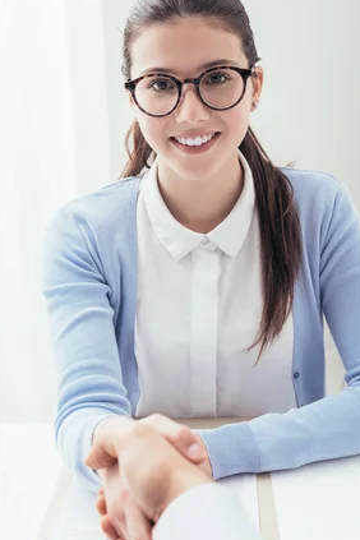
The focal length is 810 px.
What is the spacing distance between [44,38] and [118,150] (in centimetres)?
50

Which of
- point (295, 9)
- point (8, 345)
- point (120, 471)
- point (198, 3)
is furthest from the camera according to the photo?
point (295, 9)

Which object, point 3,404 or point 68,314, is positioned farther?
point 3,404

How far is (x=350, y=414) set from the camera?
1071 mm

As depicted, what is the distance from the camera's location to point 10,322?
2.58 m

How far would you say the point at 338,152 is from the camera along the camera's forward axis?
11.1ft

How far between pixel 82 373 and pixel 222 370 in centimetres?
28

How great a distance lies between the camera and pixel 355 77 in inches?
131

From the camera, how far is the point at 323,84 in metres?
3.26

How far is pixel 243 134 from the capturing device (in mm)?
1280

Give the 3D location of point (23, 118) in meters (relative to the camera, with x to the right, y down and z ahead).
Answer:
(-0.48, -0.47, 2.51)

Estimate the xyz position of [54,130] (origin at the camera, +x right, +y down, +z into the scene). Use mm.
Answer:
(-397, -440, 2572)

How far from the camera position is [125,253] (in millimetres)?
1317

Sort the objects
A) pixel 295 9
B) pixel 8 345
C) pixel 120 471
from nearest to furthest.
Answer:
pixel 120 471
pixel 8 345
pixel 295 9

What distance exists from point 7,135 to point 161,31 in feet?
4.42

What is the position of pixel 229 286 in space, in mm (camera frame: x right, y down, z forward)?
(80, 27, 1326)

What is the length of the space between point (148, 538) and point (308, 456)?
0.41 m

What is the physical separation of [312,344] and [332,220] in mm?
209

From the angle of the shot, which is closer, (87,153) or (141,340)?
(141,340)

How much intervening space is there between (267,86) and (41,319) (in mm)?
1305

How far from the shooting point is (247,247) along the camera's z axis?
4.44ft

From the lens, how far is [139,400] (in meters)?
1.33

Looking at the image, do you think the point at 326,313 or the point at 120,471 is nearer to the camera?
the point at 120,471
